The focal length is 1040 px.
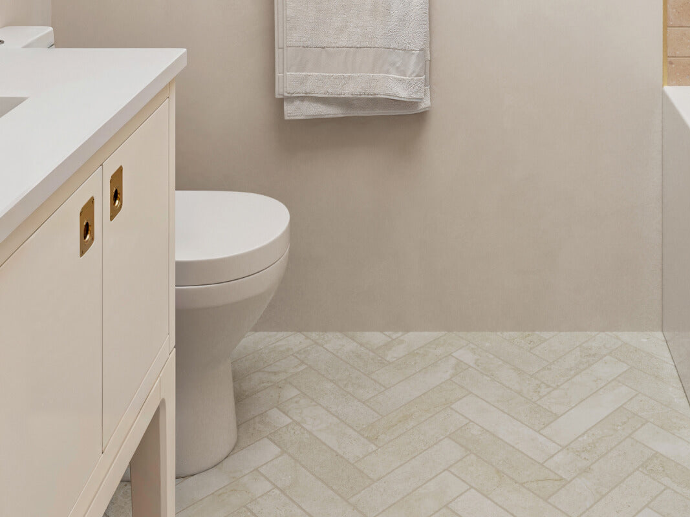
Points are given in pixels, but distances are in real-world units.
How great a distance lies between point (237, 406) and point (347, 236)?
524 millimetres

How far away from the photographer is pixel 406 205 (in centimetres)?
248

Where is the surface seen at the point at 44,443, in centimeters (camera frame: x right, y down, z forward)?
(-27, 17, 99)

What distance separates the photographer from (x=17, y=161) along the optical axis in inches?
37.5

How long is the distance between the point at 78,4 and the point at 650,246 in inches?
56.7

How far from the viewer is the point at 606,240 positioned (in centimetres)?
246

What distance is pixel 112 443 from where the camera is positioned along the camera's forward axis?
121 centimetres

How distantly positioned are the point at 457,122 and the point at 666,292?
65 cm

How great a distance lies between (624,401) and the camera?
216cm

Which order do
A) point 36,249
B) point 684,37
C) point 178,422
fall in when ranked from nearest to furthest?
point 36,249 → point 178,422 → point 684,37

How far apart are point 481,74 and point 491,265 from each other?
1.52ft

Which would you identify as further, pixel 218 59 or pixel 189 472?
pixel 218 59

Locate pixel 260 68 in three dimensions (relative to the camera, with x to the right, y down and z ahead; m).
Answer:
(-0.19, -0.43, 2.42)

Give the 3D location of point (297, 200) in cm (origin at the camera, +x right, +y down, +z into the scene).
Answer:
(-11, -14, 251)

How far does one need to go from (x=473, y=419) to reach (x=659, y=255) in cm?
69

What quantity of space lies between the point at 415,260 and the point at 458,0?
0.62 meters

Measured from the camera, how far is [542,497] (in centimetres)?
183

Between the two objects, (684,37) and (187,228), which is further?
(684,37)

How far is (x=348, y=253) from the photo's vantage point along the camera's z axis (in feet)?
8.34

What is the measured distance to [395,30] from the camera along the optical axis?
228 centimetres

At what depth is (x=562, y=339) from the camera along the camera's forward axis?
2.50m

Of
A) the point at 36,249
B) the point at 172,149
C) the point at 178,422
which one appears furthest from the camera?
the point at 178,422

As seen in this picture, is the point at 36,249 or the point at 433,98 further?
the point at 433,98
